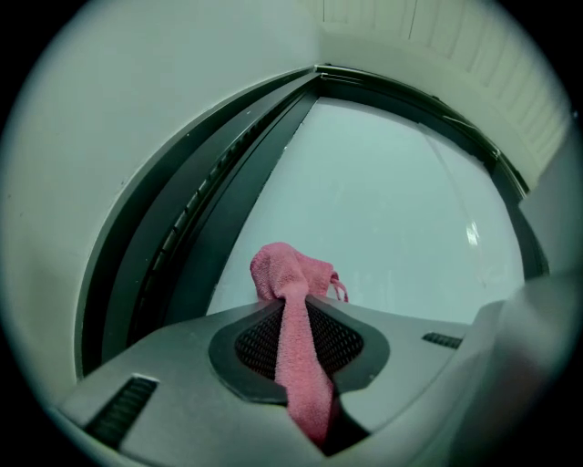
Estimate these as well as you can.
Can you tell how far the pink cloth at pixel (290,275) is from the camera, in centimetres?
11.0 centimetres

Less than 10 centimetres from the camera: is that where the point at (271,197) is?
No

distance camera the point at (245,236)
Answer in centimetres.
15.4 centimetres

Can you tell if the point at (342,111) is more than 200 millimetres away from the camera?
Yes

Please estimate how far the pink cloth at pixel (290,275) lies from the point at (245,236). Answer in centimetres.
7.5 centimetres

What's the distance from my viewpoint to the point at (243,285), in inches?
5.2 inches

